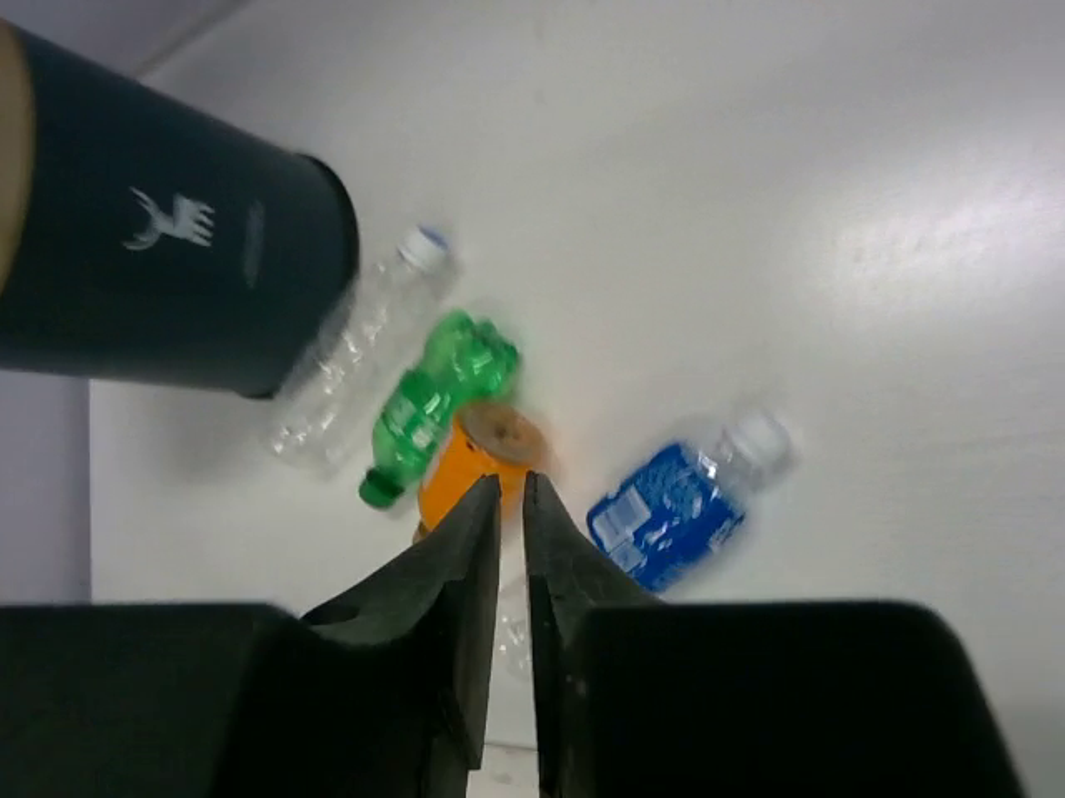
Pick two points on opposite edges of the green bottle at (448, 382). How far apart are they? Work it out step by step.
True size ≈ 12.3 cm
Edge pixels: (374, 456), (498, 333)
Apparent size = √((498 − 374)² + (456 − 333)²) = 175 px
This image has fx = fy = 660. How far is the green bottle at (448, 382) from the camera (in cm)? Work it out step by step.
Depth = focal length × true size / apparent size = 660 × 12.3 / 175 = 46.4 cm
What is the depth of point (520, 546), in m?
0.455
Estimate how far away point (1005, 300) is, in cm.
32.7
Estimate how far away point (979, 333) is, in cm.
33.2
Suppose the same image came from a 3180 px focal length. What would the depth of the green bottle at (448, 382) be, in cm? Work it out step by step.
Depth = focal length × true size / apparent size = 3180 × 12.3 / 175 = 223.5 cm
